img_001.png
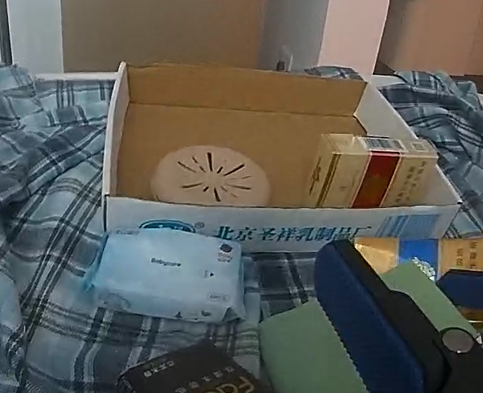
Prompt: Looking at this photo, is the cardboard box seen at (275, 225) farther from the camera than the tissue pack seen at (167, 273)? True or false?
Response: true

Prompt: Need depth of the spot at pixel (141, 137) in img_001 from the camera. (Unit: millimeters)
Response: 360 millimeters

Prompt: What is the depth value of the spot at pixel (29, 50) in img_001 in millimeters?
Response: 1448 millimeters

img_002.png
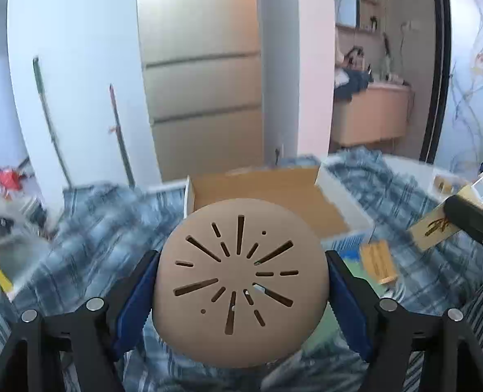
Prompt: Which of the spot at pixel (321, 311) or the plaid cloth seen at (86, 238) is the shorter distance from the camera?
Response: the spot at pixel (321, 311)

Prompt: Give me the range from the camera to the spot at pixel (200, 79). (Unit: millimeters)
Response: 982 millimeters

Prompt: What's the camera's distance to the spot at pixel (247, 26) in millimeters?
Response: 920 millimeters

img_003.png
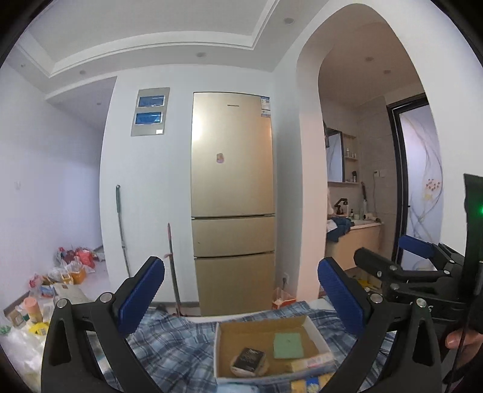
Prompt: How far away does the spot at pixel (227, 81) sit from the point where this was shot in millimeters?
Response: 1582 millimeters

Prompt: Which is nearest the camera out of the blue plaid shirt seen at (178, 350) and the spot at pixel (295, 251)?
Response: the blue plaid shirt seen at (178, 350)

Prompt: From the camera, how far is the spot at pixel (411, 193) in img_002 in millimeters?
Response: 361 millimeters

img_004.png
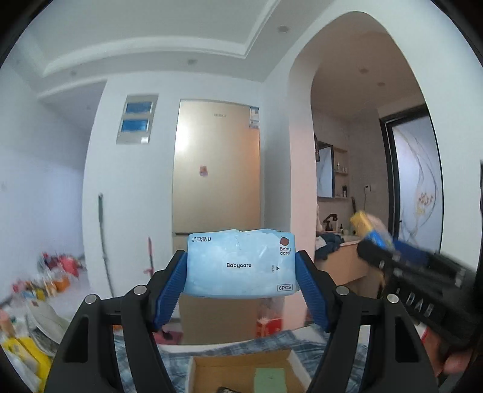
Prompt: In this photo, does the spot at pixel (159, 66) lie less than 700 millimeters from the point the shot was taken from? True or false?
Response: false

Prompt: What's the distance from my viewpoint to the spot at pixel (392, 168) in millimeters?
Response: 1475 millimeters

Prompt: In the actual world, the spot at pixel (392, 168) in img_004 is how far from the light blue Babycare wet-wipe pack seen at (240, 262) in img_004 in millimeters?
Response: 2160 millimeters

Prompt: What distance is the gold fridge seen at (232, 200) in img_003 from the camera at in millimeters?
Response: 1119 millimeters

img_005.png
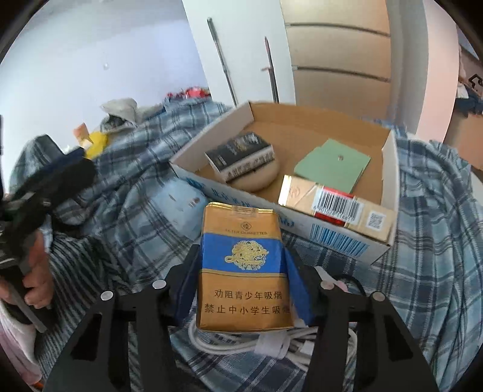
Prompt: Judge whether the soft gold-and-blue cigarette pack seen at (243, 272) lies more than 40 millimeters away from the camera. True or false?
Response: true

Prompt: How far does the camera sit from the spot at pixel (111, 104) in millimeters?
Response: 368 millimeters

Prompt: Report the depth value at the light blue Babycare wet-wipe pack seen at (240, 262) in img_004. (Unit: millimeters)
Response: 110 millimeters

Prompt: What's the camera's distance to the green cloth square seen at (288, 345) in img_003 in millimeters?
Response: 339 millimeters

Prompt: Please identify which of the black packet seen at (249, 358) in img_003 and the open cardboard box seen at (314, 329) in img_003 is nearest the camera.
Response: the black packet

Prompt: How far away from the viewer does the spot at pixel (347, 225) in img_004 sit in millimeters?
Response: 1952 millimeters

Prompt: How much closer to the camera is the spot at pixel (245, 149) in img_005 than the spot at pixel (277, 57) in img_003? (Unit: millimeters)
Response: 1196 millimeters

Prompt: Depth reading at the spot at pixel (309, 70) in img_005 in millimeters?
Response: 706 millimeters

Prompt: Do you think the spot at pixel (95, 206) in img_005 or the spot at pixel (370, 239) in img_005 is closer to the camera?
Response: the spot at pixel (370, 239) in img_005

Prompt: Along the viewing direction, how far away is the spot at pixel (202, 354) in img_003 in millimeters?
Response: 316 millimeters

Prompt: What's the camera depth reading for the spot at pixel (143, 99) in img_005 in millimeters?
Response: 2157 millimeters

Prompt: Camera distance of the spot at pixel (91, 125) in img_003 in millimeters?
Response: 2323 millimeters

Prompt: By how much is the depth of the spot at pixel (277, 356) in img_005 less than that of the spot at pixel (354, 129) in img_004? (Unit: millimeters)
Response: 1847 millimeters

